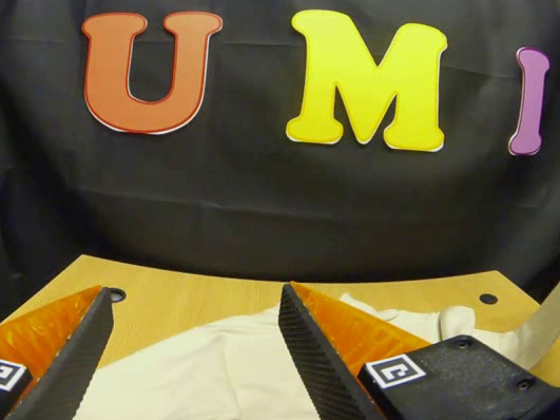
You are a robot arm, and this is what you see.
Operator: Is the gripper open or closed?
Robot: Open
Operator: How far is the cream long-sleeved garment at pixel x=214, y=398 from me, looking through this camera?
Robot: 36.1 cm
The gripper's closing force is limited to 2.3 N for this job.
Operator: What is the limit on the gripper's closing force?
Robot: The closing force is limited to 2.3 N.
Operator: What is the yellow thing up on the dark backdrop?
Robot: A letter M
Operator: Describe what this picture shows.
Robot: A gripper with orange and black fingers is over a wooden table with cream fabric on it, in front of a black backdrop decorated with colourful letters.
